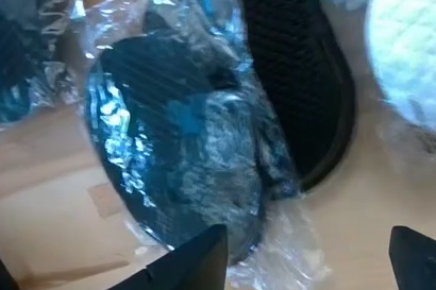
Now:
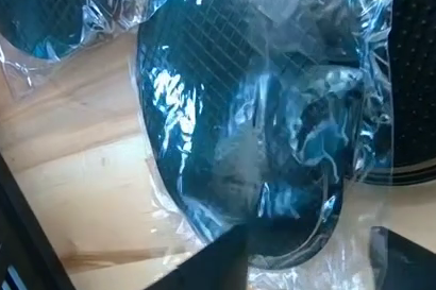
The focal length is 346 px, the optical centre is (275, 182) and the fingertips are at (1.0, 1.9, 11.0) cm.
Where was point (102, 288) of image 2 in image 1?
out of view
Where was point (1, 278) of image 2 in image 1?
out of view
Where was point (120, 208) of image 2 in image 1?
[70, 233]
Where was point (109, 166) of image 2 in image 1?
[57, 198]
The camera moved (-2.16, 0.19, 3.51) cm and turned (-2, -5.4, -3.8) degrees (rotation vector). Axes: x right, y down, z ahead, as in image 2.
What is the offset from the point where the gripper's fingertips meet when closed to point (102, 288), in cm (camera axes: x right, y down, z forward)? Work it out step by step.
In image 1: out of view, so can't triangulate
Estimated depth ≈ 17.3 cm
Right of the camera = (x - centre x) · depth / focal length = (102 - 275) · 17.3 / 346 = -8.7 cm
Down from the camera = (y - centre y) · depth / focal length = (288 - 182) · 17.3 / 346 = 5.3 cm
From the fingertips = (right, down, depth) - fingertips = (-8.7, 5.3, 17.3) - (1.0, 1.9, 11.0) = (-9.7, 3.4, 6.3) cm
Between the fingers? no
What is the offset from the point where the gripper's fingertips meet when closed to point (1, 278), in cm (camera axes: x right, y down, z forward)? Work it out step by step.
In image 1: out of view, so can't triangulate
Estimated depth ≈ 15.7 cm
Right of the camera ≈ -12.6 cm
Down from the camera ≈ 4.5 cm
From the fingertips = (right, down, depth) - fingertips = (-12.6, 4.5, 15.7) - (1.0, 1.9, 11.0) = (-13.6, 2.6, 4.7) cm
Between the fingers? no
